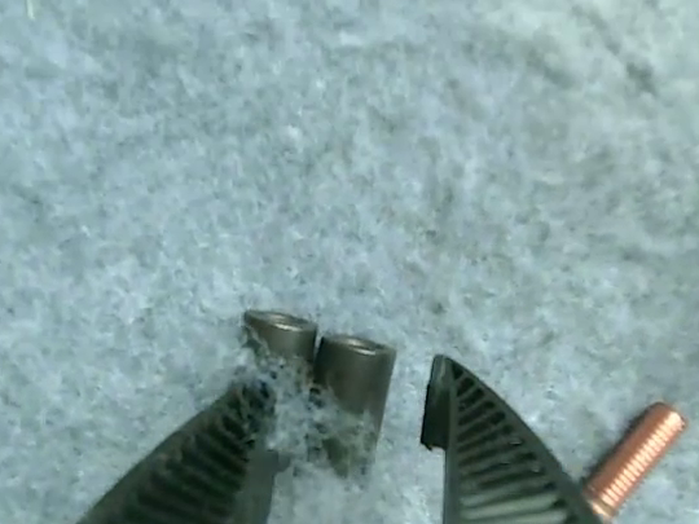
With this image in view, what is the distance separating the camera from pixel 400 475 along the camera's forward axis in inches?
5.66

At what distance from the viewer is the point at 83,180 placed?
0.143 m

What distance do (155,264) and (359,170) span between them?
5.5 cm

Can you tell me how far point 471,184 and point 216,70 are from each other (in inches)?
2.66

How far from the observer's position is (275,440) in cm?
10.6

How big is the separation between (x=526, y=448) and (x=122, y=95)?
119mm

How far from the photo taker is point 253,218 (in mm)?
143

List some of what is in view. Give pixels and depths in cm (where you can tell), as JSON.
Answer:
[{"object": "dark cylindrical metal sleeve", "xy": [355, 359]}, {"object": "copper-coloured bolt", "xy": [634, 457], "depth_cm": 13.7}]

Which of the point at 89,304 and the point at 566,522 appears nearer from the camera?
the point at 566,522

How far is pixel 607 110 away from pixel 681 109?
0.058 feet

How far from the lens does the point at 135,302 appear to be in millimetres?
143

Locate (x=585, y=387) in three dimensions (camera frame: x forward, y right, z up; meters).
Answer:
(0.143, 0.058, -0.031)

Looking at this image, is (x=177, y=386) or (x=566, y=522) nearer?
(x=566, y=522)

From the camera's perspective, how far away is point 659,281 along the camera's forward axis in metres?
0.142

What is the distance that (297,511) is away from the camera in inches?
5.68

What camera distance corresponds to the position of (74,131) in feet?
0.468

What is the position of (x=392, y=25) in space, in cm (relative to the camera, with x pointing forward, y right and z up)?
(14.1, 1.0, 5.7)
